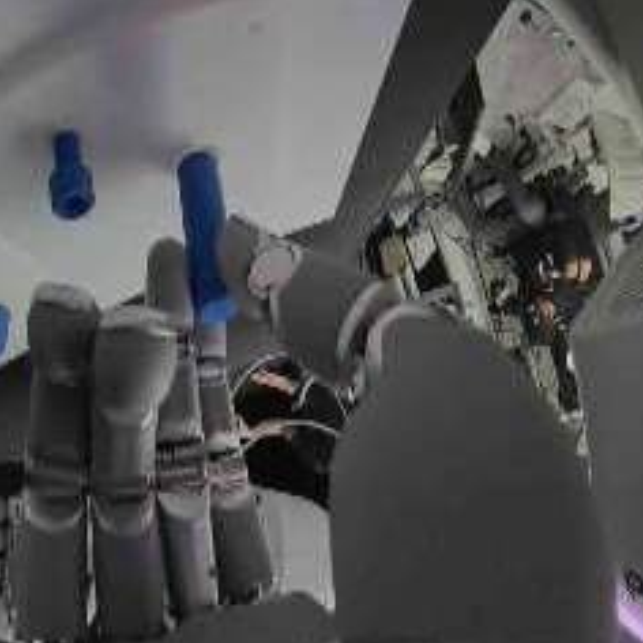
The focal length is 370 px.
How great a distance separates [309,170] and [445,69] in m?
0.080

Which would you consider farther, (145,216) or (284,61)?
(145,216)

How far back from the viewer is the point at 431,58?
0.499 ft

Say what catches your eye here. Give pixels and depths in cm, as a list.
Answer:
- blue peg (202, 230): 12.1 cm

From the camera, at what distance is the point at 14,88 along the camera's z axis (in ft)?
0.223

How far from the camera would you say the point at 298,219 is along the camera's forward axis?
0.776 feet

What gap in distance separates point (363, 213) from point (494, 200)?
8.230 ft

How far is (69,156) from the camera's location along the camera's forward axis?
0.088 m

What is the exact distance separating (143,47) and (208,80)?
1.00 inches

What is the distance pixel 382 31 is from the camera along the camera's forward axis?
122 mm

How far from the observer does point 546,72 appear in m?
1.837

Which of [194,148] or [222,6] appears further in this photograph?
[194,148]

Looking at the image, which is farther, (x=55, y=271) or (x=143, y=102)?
(x=55, y=271)

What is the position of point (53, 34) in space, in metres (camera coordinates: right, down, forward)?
(-0.063, -0.060, 0.066)

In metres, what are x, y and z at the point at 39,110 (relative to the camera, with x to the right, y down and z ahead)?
(-0.076, -0.050, 0.078)

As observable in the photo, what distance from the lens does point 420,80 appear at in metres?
0.164

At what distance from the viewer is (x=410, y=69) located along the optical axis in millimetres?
155

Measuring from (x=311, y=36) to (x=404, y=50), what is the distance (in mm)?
52
